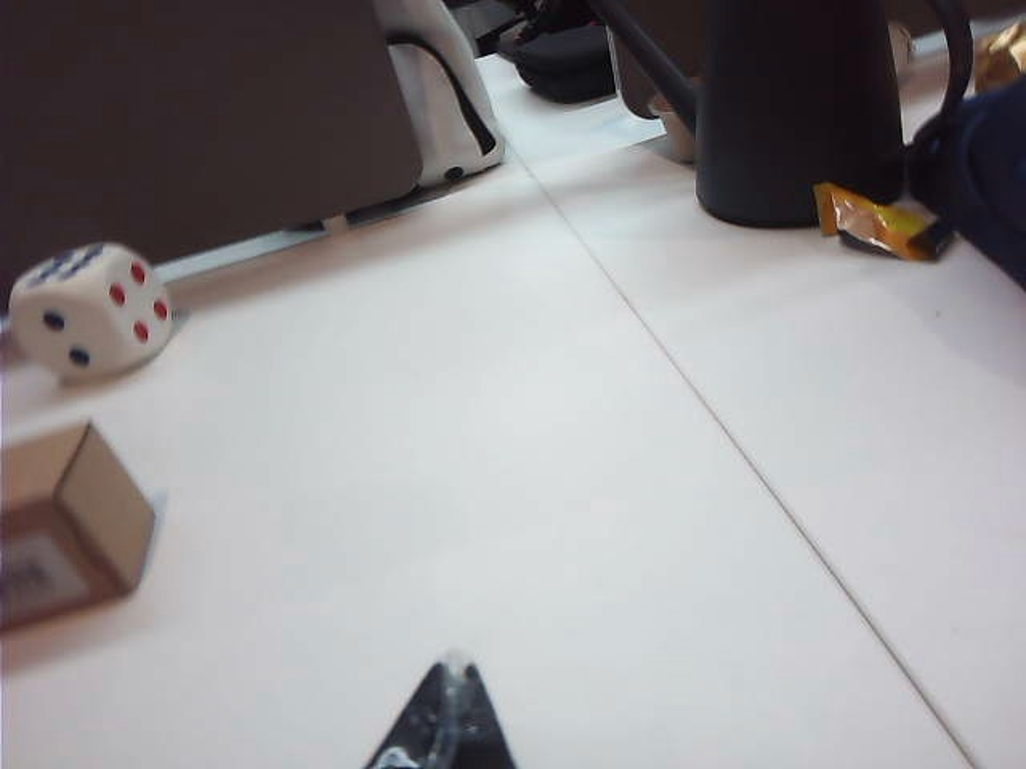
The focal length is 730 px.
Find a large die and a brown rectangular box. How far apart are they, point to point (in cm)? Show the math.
Large die: at (90, 311), depth: about 52.1 cm
Brown rectangular box: at (76, 519), depth: about 32.0 cm
Difference in the image plane: about 15.7 cm
Depth difference = 52.1 - 32.0 = 20.1 cm
Straight-line distance = sqrt(difference in the image plane^2 + depth difference^2) = sqrt(15.7^2 + 20.1^2) = 25.5 cm
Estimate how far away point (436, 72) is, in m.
0.687
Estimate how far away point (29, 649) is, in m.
0.328
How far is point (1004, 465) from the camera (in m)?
0.295
